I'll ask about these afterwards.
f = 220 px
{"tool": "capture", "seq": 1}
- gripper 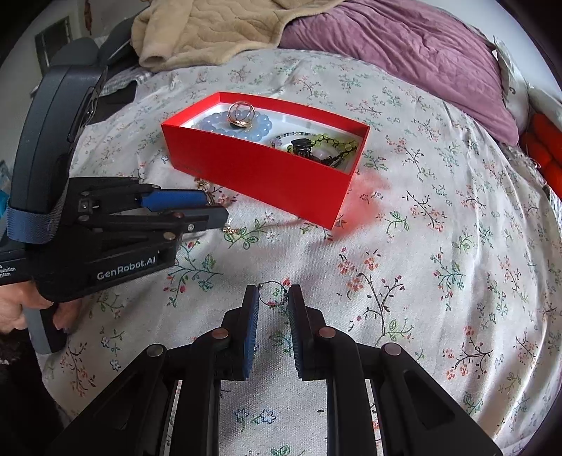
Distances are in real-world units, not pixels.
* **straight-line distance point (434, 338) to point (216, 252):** 18.2 centimeters
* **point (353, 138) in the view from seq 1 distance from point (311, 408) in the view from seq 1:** 21.5 centimeters
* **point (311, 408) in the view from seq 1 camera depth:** 9.5 centimeters
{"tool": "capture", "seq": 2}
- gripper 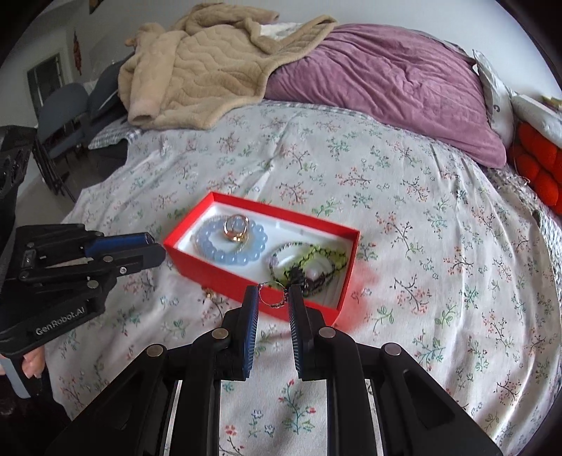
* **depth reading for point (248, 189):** 32.5 centimeters
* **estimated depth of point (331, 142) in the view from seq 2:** 36.7 centimeters
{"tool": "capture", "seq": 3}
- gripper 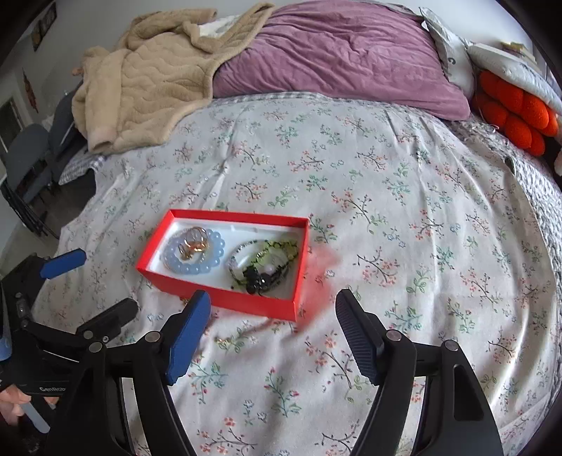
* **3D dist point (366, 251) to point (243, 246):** 14.3 centimeters
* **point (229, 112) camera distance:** 43.5 centimeters
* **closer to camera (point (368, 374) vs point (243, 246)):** Point (368, 374)
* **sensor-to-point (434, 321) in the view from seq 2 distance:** 17.7 centimeters
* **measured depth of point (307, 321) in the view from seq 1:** 8.4 centimeters
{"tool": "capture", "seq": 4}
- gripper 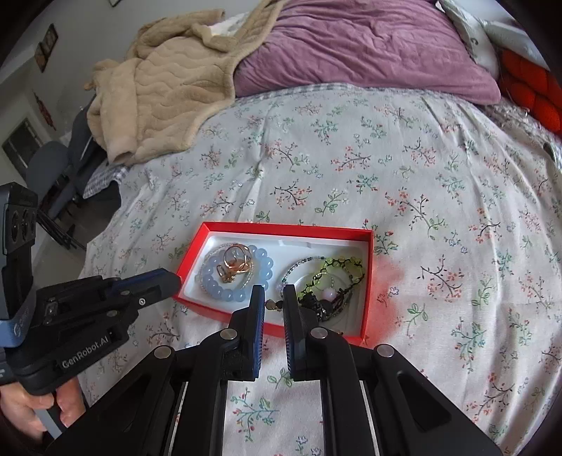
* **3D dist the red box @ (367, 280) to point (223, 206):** 23.1 centimeters
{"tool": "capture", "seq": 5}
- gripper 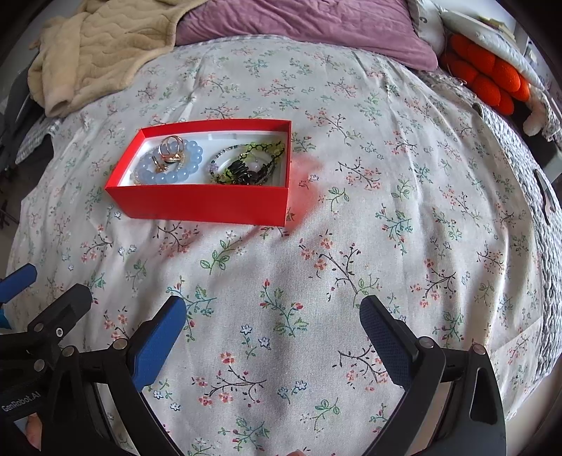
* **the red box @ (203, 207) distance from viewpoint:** 18.2 centimeters
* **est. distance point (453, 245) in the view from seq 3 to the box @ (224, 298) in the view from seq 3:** 29.7 centimeters
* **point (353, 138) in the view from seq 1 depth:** 17.8 centimeters
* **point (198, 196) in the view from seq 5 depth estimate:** 16.8 centimeters
